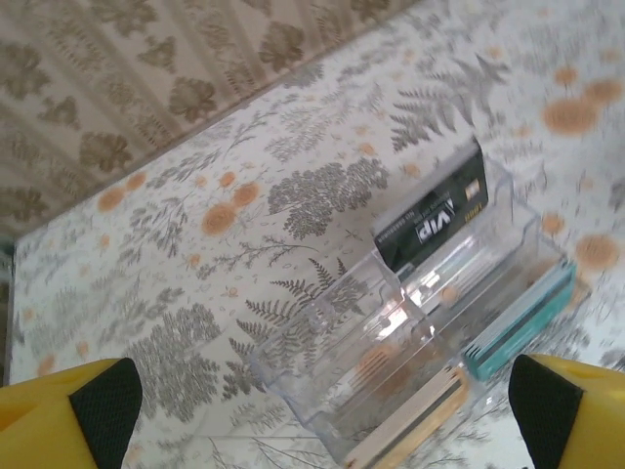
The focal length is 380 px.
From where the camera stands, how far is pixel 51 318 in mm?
430

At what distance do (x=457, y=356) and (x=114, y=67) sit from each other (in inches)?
18.95

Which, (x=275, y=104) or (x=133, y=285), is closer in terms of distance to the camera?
(x=133, y=285)

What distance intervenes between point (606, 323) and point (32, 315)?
0.567 meters

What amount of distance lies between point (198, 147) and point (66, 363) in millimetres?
291

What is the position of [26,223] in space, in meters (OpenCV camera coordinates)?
(-0.420, -0.017, 0.547)

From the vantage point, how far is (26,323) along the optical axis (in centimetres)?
43.7

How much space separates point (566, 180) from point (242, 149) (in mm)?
346

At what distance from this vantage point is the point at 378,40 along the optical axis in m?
0.495

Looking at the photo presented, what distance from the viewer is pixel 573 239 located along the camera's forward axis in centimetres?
30.0

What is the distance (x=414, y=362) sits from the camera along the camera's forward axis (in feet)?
0.958

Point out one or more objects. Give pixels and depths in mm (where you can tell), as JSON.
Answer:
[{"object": "teal card", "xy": [518, 323], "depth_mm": 240}, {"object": "clear organizer", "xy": [410, 333]}, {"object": "black VIP card", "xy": [430, 220], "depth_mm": 235}, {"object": "beige card", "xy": [410, 434], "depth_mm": 235}]

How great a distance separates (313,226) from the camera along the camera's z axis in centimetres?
38.2

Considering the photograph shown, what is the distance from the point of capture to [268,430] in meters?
0.300

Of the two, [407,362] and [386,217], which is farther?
[407,362]

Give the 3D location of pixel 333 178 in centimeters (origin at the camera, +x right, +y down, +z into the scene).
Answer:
(1.9, -6.0, 40.5)

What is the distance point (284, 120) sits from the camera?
18.64 inches

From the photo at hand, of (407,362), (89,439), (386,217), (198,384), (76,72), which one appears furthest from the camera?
(76,72)
